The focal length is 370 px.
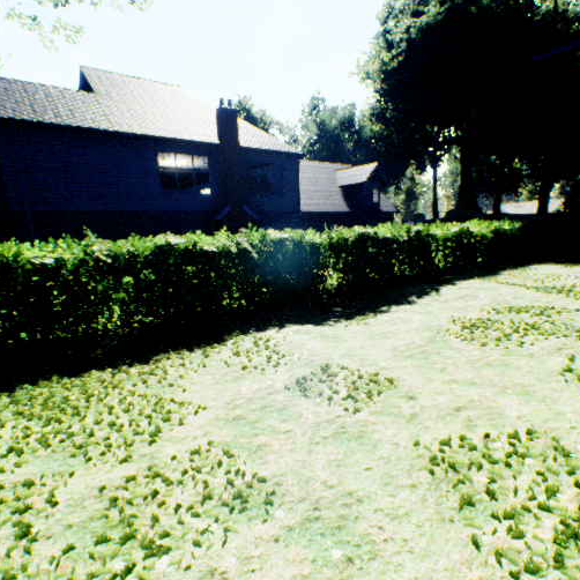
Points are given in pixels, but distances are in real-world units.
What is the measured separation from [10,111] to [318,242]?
13.4 metres

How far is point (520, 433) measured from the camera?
4152mm

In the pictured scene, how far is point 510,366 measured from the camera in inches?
260

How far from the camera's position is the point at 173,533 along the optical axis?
2994 mm

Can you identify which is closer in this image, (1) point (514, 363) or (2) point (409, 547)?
(2) point (409, 547)

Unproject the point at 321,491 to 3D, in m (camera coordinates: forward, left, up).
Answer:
(3.38, -0.30, -1.91)

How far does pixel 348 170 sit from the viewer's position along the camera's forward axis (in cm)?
3017

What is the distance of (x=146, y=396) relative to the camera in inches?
220

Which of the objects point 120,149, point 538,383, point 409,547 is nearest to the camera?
point 409,547

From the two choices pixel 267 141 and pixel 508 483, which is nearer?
pixel 508 483

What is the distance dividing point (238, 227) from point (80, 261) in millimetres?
13072

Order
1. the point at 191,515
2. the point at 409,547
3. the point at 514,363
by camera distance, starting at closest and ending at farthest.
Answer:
the point at 409,547
the point at 191,515
the point at 514,363

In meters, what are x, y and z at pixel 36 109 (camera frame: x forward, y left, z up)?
(15.90, 10.50, 7.45)

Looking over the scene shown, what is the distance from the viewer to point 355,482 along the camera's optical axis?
348 cm

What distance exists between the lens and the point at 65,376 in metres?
6.60

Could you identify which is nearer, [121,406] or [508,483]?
[508,483]

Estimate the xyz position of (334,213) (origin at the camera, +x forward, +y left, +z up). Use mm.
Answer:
(25755, -3079, 5212)

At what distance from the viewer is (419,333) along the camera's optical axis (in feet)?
29.3

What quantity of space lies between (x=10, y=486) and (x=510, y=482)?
496 cm

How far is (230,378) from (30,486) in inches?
121

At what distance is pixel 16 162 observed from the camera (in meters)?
15.1

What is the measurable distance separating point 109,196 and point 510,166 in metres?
62.9

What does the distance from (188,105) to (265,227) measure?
8238mm
